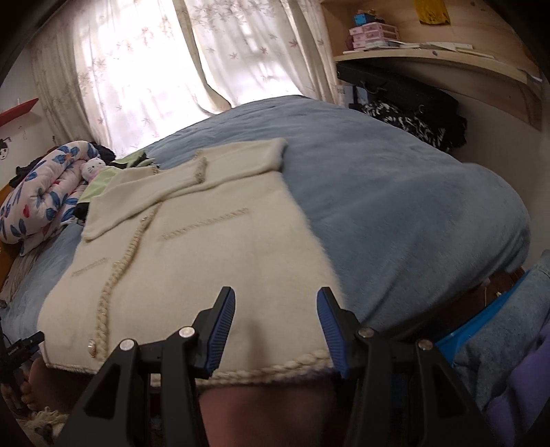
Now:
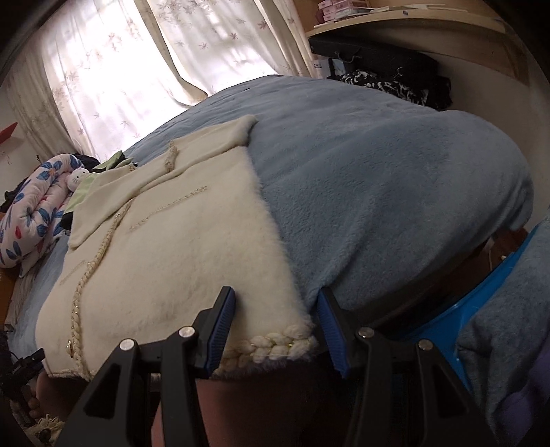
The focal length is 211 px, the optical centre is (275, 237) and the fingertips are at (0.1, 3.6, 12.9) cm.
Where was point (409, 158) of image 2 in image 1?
[433, 214]
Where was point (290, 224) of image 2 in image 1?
[341, 260]
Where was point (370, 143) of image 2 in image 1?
[404, 196]
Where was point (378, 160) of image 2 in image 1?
[410, 214]
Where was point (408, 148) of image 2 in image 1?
[433, 205]
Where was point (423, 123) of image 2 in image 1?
[446, 180]
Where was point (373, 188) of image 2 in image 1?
[405, 238]
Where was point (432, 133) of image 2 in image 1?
[453, 191]
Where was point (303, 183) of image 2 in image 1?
[351, 226]
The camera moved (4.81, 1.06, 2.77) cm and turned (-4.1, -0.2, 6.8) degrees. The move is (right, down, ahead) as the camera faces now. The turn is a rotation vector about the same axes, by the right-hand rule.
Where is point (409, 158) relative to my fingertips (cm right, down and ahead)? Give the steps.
Same point in image 1: (433, 214)
Lens distortion: too large to triangulate
Estimated depth ≈ 14.2 cm
Right of the camera ≈ 11.2 cm
Down from the camera ≈ -6.6 cm
Offset = (right, down, depth) − fingertips = (11.2, -6.6, 14.2) − (0.1, 3.6, 12.9) = (11.1, -10.2, 1.3) cm
Between the fingers? no
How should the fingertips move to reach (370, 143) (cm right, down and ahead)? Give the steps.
Same point in image 1: (404, 196)
Lens distortion: too large to triangulate
Estimated depth ≈ 17.1 cm
Right of the camera ≈ 9.0 cm
Down from the camera ≈ -8.9 cm
Offset = (right, down, depth) − fingertips = (9.0, -8.9, 17.1) − (0.1, 3.6, 12.9) = (8.9, -12.5, 4.2) cm
Between the fingers? no
